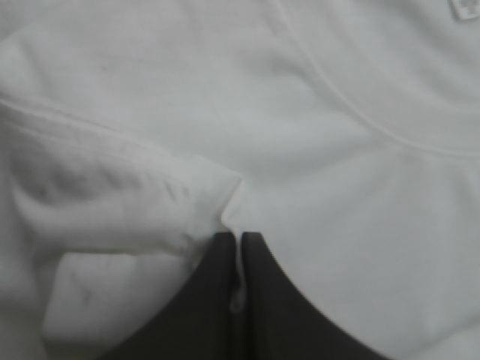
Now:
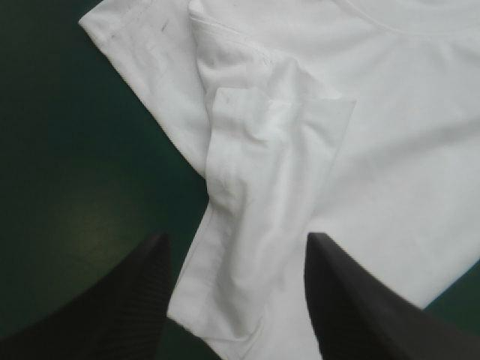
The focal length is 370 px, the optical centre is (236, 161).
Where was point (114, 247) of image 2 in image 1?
out of view
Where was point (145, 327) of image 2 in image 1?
on the gripper
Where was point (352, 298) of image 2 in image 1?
on the gripper
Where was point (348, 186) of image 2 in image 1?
out of view
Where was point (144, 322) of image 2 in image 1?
on the gripper
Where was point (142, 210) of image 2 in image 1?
out of view
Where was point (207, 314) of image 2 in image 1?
out of view
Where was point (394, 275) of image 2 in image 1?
out of view
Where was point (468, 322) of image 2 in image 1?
out of view
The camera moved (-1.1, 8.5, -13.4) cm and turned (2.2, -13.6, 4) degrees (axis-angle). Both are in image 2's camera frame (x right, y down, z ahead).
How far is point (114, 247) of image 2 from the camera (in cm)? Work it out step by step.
Same point in image 1: out of view, so can't triangulate
Estimated depth ≈ 26.8 cm
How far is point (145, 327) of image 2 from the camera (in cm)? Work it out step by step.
Same point in image 1: it moves with the camera, so can't triangulate
Estimated depth ≈ 9.2 cm
